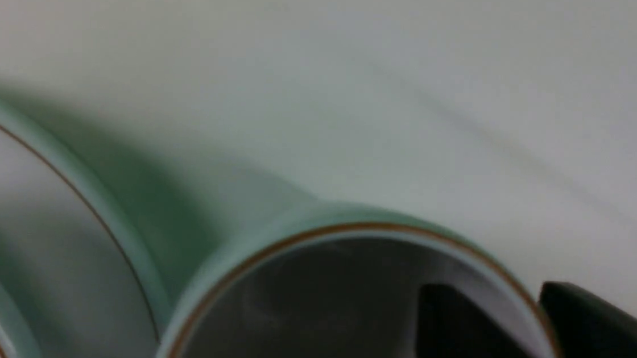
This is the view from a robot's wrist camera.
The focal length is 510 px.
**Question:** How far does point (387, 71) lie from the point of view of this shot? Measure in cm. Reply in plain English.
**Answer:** Point (387, 71) sits about 16.3 cm away.

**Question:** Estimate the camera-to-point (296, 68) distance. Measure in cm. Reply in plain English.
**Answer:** That's 15.9 cm.

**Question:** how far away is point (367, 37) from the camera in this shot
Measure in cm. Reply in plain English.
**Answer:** 16.1 cm.

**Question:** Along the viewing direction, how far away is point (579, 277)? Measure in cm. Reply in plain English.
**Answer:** 17.7 cm.

